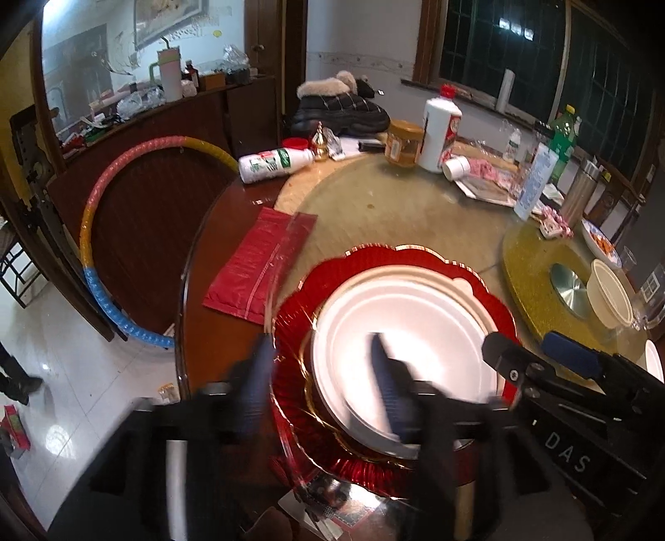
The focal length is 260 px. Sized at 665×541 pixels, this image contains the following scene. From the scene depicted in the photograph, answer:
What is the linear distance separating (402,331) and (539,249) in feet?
1.266

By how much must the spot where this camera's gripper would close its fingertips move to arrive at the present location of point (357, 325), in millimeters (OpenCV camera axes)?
(26, 1, 44)

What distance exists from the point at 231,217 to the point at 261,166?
0.115m

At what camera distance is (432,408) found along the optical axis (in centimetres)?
6.7

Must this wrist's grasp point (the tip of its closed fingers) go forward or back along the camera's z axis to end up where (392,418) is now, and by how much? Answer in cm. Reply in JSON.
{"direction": "back", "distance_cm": 5.1}

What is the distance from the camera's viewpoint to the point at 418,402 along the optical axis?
72 mm

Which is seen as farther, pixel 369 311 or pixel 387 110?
pixel 387 110

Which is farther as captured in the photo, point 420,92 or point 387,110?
point 387,110

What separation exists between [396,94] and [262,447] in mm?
1825

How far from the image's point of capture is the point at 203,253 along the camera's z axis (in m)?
0.331

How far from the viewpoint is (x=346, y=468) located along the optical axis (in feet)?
0.378

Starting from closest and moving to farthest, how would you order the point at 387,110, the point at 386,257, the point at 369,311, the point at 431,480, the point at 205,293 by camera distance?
1. the point at 431,480
2. the point at 369,311
3. the point at 386,257
4. the point at 205,293
5. the point at 387,110

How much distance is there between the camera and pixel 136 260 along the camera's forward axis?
86.3 cm

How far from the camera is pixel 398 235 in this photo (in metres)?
0.363

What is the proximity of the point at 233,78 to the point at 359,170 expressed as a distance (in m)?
1.031

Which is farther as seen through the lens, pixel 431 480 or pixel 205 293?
pixel 205 293

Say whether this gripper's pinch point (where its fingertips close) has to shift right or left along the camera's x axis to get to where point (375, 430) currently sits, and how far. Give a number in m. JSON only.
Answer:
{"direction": "right", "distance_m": 0.028}

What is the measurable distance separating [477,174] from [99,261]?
1.208 metres

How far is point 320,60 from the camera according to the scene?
1.376 metres

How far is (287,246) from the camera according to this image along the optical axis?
31.2 centimetres

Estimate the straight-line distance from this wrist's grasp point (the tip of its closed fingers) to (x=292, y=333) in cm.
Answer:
4.6

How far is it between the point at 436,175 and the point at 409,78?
126.2cm

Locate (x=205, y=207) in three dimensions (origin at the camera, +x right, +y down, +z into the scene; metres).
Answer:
(-0.543, -0.310, 1.101)

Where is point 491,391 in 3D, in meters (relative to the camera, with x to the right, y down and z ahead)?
(0.117, 0.081, 0.133)

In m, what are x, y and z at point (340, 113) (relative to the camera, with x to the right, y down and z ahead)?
(0.050, -0.388, 0.537)

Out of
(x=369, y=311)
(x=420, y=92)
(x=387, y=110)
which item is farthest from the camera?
(x=387, y=110)

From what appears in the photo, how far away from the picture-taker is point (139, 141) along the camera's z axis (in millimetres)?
714
